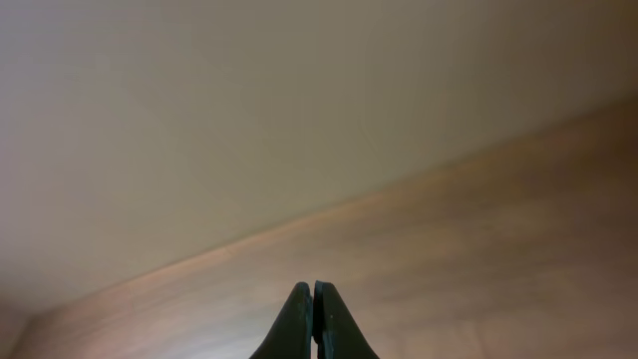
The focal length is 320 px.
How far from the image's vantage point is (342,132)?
0.562 metres

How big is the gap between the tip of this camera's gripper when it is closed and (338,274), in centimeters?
49.2

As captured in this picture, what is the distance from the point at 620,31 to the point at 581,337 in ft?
1.415

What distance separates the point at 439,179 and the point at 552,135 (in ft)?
0.673

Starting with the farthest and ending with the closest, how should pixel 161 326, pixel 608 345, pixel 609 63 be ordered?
pixel 161 326
pixel 609 63
pixel 608 345

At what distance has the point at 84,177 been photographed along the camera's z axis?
1.934ft

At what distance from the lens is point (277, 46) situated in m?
0.461

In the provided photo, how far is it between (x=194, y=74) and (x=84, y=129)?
21.8 centimetres

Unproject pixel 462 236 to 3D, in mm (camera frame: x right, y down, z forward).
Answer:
(233, 92, 513)

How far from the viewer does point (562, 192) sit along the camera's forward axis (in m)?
0.490

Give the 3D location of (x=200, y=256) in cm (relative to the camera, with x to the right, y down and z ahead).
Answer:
(-26.9, 18.3, 75.7)

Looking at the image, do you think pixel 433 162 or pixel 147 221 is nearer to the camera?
pixel 433 162

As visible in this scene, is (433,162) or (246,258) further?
(246,258)

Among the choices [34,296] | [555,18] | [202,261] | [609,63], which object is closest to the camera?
[555,18]

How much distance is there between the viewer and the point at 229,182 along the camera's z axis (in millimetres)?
621

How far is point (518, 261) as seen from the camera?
452 mm

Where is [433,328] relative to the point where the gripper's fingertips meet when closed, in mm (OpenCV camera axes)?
(162, 172, 348)

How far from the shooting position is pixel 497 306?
0.427 meters

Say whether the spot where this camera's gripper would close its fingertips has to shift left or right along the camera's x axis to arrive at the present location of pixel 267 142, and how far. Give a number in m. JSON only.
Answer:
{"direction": "left", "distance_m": 0.084}

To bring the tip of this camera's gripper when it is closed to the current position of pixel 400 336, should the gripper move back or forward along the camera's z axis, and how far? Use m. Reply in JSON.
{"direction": "forward", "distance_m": 0.360}

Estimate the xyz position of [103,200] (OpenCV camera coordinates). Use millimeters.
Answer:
(-418, 43, 631)

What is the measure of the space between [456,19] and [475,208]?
0.966ft

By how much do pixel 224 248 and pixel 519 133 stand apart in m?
0.647

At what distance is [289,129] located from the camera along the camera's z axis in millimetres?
552

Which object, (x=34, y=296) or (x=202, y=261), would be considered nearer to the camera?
(x=202, y=261)

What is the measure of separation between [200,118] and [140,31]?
0.477 ft

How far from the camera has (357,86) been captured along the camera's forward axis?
1.661ft
